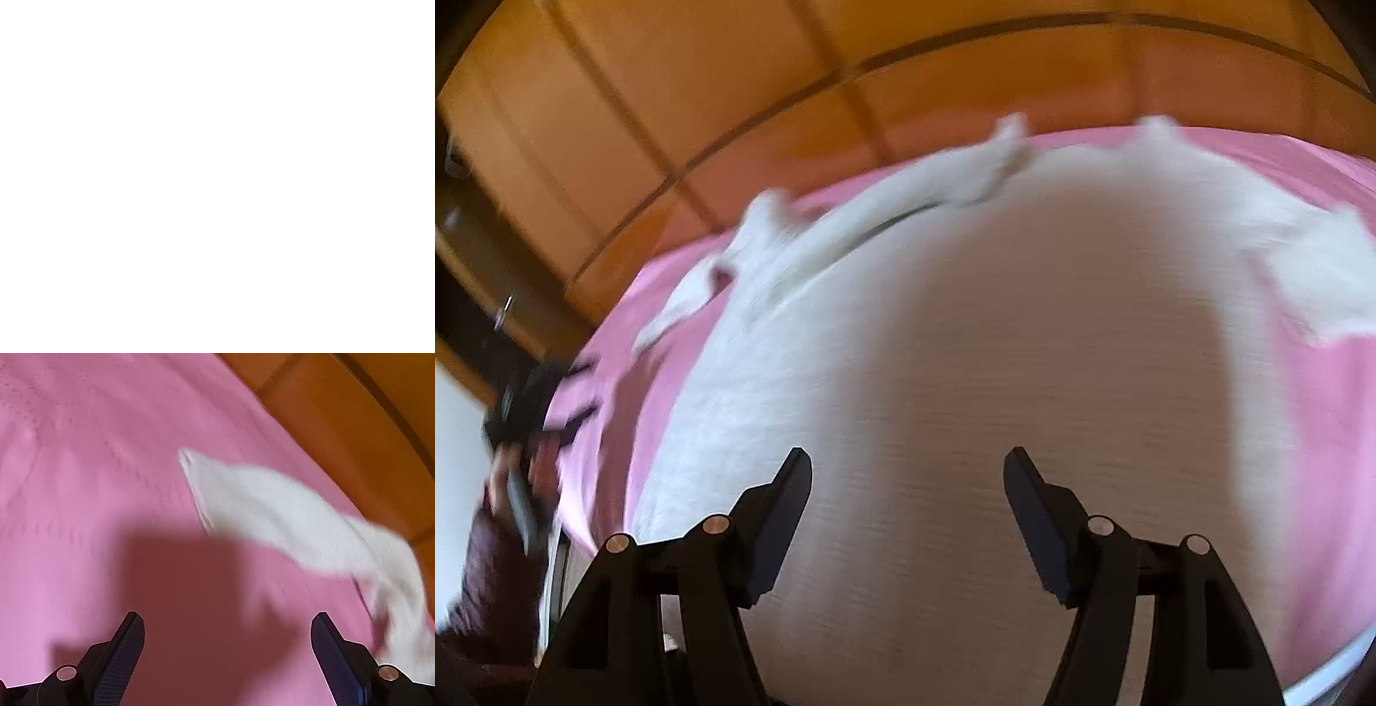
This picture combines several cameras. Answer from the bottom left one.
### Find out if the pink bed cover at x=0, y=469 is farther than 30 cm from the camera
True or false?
False.

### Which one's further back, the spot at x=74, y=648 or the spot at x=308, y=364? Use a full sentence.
As for the spot at x=74, y=648 and the spot at x=308, y=364, the farther away is the spot at x=308, y=364.

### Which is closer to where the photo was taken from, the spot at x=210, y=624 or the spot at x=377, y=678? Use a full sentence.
Looking at the spot at x=210, y=624 and the spot at x=377, y=678, the camera sits closer to the spot at x=377, y=678.

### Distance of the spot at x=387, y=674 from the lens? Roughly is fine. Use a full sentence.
The spot at x=387, y=674 sits 7 cm from the camera.

